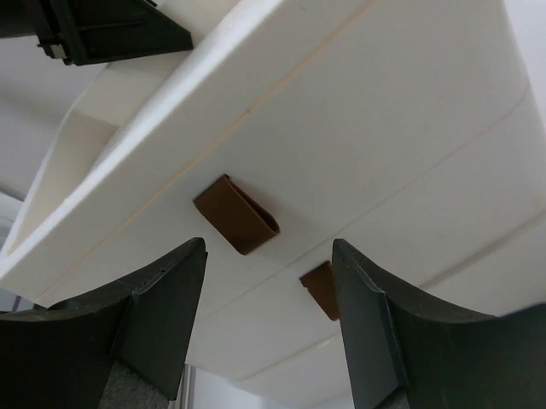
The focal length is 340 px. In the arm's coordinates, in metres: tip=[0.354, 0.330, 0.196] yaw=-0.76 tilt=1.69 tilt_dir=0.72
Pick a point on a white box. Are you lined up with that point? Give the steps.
White box: pixel (384, 128)
Going straight down, the gripper lands at: (267, 244)
Offset right in the image ≈ 0.066 m
Offset up in the image ≈ 0.025 m
Image right, in the arm's axes = (cos(yaw), sin(yaw)) = (cos(-0.76), sin(-0.76)) = (0.725, -0.689)
Image up, in the arm's axes = (-sin(yaw), cos(yaw)) = (0.689, 0.725)
Move = offset right × image right + offset up × image up = 0.066 × (0.725, -0.689) + 0.025 × (0.689, 0.725) = (0.065, -0.027) m
New position = tip + move = (0.354, 0.330) + (0.065, -0.027) = (0.419, 0.303) m
Distance to move = √(0.065² + (-0.027)²) = 0.070 m
Lined up (within 0.02 m)? 0.070 ≥ 0.02, so no
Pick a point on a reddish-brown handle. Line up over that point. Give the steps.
Reddish-brown handle: pixel (236, 216)
Going straight down, the gripper lands at: (267, 244)
Offset right in the image ≈ -0.003 m
Offset up in the image ≈ 0.006 m
Image right, in the arm's axes = (cos(yaw), sin(yaw)) = (cos(-0.76), sin(-0.76)) = (0.725, -0.689)
Image up, in the arm's axes = (-sin(yaw), cos(yaw)) = (0.689, 0.725)
Move = offset right × image right + offset up × image up = -0.003 × (0.725, -0.689) + 0.006 × (0.689, 0.725) = (0.002, 0.006) m
New position = tip + move = (0.354, 0.330) + (0.002, 0.006) = (0.356, 0.336) m
Distance to move = √(0.002² + 0.006²) = 0.006 m
Lined up already (within 0.02 m)? 0.006 < 0.02, so yes
